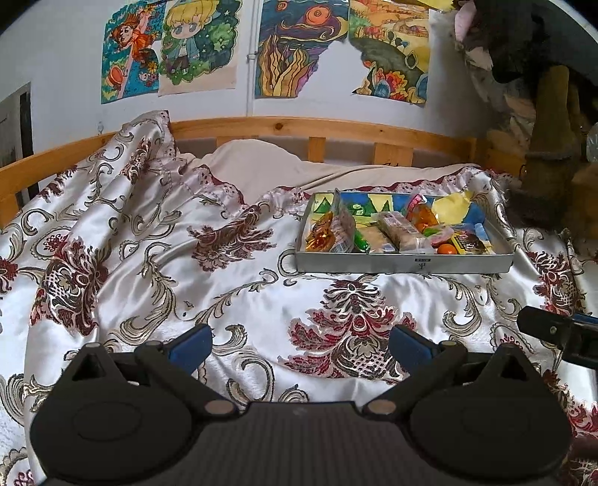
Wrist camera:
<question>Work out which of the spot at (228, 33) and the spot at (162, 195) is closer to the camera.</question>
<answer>spot at (162, 195)</answer>
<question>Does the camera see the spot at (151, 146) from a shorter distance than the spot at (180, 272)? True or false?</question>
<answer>false</answer>
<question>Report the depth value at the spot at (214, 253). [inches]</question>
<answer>16</answer>
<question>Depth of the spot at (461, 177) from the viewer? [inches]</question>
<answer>24</answer>
